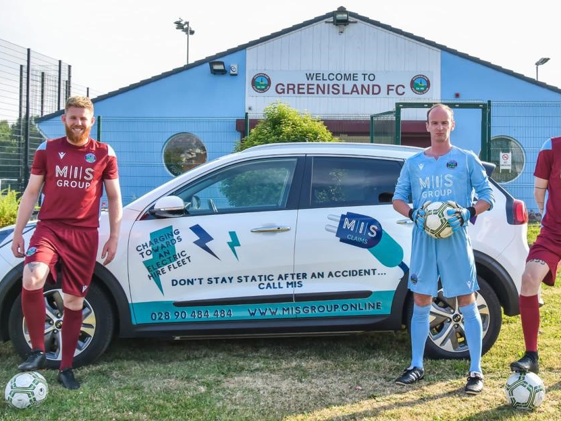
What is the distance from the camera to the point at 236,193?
4736 millimetres

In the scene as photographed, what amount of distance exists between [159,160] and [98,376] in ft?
33.1

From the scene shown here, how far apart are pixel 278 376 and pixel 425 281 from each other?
1269 millimetres

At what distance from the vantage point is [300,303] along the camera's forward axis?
14.9ft

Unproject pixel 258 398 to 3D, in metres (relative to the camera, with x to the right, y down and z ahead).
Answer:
(-0.14, 1.22, 3.94)

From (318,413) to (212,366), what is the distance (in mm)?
1200

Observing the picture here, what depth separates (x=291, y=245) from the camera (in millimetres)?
4530

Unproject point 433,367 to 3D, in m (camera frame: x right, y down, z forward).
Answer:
(1.13, 1.16, 4.47)

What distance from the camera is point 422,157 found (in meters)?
4.09

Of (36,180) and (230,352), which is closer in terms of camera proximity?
(36,180)

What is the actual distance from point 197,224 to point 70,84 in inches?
720

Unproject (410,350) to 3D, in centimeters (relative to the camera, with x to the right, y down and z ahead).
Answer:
(108, 116, 500)

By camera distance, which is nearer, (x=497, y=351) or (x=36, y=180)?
(x=36, y=180)

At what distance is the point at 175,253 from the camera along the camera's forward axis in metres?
4.52

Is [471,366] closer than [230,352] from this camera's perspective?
Yes

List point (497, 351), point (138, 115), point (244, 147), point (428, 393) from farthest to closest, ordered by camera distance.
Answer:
point (138, 115)
point (244, 147)
point (497, 351)
point (428, 393)

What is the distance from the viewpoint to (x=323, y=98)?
18.0m

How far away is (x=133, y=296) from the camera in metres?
4.51

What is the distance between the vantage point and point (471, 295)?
4.07m

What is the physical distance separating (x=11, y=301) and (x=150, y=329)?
3.45 feet

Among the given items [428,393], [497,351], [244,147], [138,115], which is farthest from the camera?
[138,115]

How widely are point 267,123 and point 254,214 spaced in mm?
6153

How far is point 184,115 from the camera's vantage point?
18.1 metres
